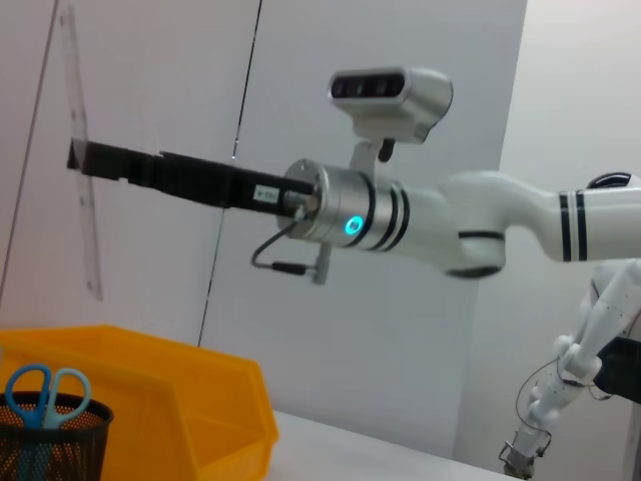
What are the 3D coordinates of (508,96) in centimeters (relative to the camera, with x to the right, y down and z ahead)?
(27.9, -21.0, 88.2)

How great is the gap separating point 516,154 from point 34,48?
2.121 meters

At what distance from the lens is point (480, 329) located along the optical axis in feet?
7.938

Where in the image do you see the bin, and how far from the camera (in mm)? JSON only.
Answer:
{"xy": [201, 401], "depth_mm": 583}

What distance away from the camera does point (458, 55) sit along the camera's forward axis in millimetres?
897

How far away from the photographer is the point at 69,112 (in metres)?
0.617

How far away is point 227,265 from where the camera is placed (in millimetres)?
953

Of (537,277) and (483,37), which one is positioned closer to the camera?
(483,37)

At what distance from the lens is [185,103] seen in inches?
32.01

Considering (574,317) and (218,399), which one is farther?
(574,317)

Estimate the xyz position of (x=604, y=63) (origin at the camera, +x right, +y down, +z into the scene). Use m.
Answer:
(1.100, -0.681, 2.335)

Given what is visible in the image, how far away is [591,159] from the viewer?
2341 mm

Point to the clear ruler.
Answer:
(88,242)

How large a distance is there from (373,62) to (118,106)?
1.330ft

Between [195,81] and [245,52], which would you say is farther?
[245,52]

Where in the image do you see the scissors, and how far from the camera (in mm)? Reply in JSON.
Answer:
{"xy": [46, 386], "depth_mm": 411}

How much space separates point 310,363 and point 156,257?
28.0 centimetres

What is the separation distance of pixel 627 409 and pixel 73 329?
231.0 cm

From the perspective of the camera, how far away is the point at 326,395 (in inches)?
35.59

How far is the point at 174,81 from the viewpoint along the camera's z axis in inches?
30.80
